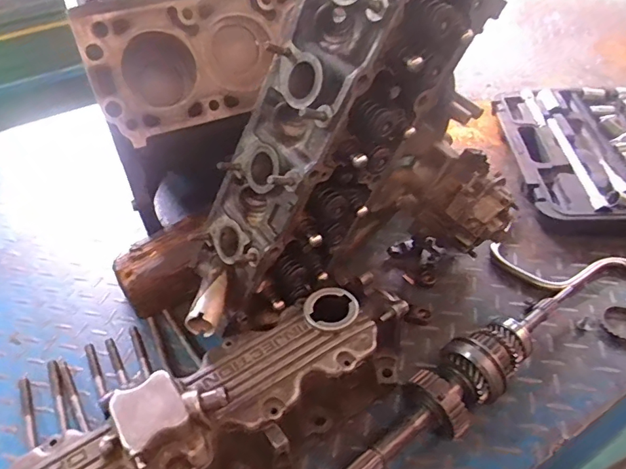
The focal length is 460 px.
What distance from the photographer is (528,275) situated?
0.631 m

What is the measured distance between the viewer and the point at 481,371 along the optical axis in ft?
1.522

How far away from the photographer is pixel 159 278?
583 mm

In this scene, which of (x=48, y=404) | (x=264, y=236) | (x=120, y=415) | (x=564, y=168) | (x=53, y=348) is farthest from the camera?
(x=564, y=168)

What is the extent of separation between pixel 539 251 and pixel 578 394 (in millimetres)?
227

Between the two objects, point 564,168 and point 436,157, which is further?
point 564,168

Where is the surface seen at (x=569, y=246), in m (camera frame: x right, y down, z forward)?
(0.366, 0.017, 0.673)

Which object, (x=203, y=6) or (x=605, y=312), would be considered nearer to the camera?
(x=203, y=6)

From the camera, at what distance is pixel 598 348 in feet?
1.815

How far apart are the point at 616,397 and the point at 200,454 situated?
0.435m

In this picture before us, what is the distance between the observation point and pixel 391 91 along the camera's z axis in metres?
0.417

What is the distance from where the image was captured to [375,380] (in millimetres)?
505

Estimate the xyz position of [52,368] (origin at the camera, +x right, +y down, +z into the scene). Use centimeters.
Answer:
(-32.0, 16.4, 55.3)

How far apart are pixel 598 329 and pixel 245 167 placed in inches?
18.21

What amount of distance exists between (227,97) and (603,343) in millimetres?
528

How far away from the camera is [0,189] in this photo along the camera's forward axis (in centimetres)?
85.6

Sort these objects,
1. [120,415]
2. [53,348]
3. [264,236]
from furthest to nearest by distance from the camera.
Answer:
[53,348] > [264,236] > [120,415]

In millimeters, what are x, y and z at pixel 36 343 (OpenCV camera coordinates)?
(-361, 142, 587)

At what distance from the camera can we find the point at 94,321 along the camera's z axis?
24.24 inches

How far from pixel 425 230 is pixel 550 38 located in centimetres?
92.6

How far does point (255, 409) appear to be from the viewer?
0.422m

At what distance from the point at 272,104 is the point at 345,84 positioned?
0.095 metres

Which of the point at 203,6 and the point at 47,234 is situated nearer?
the point at 203,6
